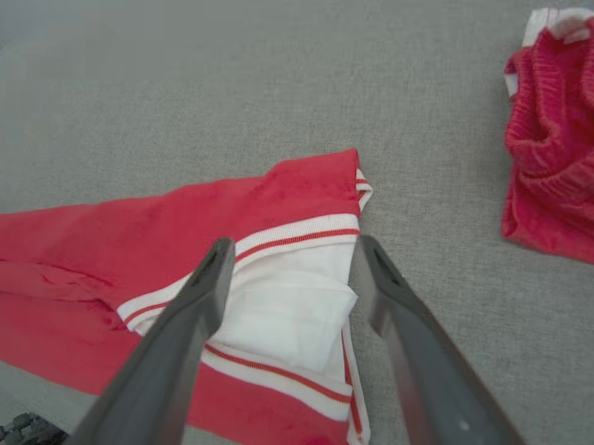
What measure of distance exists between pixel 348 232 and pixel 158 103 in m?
0.233

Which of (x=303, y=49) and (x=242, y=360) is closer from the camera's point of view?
(x=242, y=360)

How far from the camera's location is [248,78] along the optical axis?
26.8cm

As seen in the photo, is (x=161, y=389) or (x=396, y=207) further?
(x=396, y=207)

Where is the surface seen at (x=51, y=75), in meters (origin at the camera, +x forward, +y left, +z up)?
(0.377, 0.325, 0.195)

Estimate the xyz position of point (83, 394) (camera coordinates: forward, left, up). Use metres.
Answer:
(0.220, 0.163, -0.132)

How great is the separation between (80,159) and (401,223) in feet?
0.988

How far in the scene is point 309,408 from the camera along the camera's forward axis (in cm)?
15.7

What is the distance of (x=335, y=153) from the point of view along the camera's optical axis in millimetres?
197

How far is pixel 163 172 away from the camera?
0.251 metres

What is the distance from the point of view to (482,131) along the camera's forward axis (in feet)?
0.649

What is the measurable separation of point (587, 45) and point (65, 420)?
0.413 m

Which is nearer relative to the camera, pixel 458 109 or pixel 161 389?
pixel 161 389

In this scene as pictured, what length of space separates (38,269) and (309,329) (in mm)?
226

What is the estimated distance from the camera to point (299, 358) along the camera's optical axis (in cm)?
16.0

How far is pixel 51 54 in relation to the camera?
0.408 metres

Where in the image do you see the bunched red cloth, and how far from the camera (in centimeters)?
(586, 155), 12.7 centimeters

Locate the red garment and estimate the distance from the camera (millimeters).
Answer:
(104, 247), 229 millimeters

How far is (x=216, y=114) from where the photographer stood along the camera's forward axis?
0.260 metres
